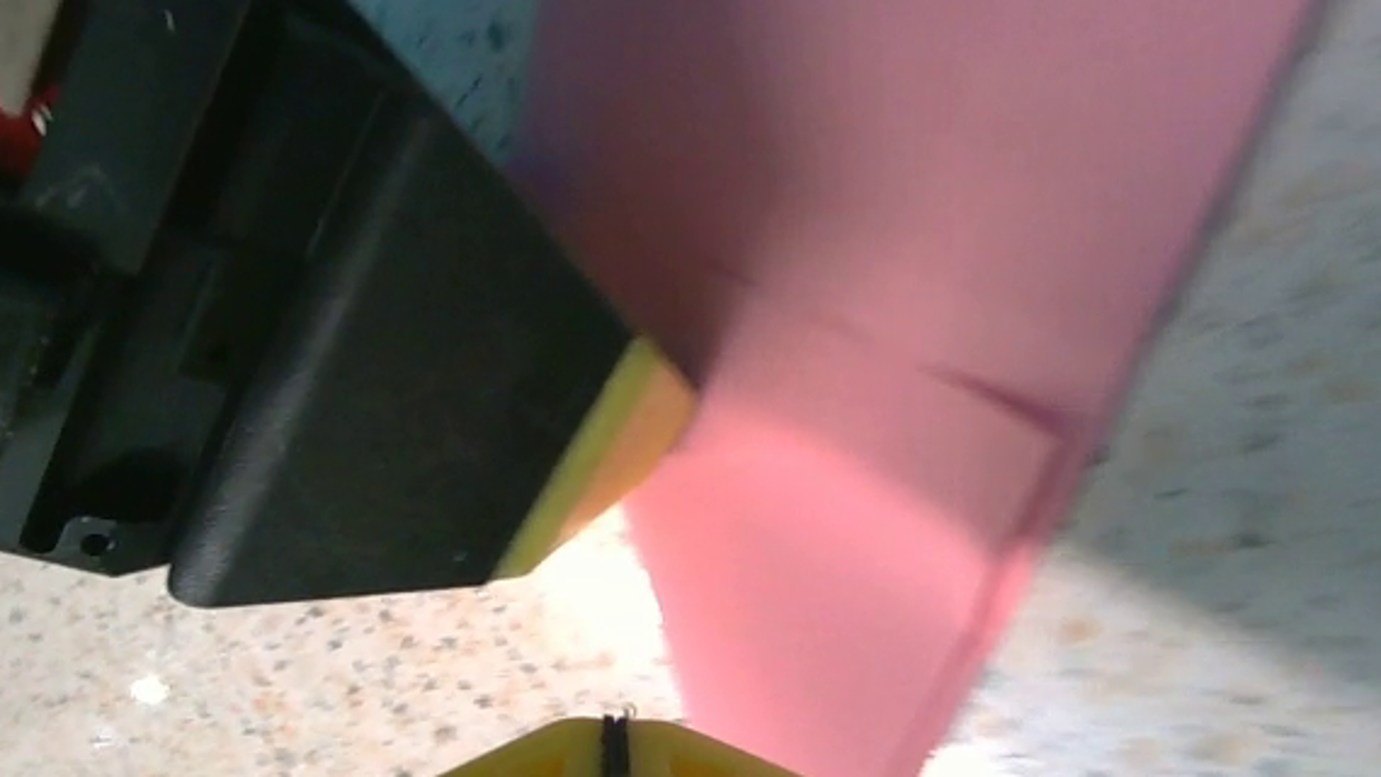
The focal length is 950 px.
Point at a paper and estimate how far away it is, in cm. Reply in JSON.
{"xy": [921, 190], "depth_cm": 12.4}
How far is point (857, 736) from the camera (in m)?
0.139
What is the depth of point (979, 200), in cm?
12.0
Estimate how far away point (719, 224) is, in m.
0.139
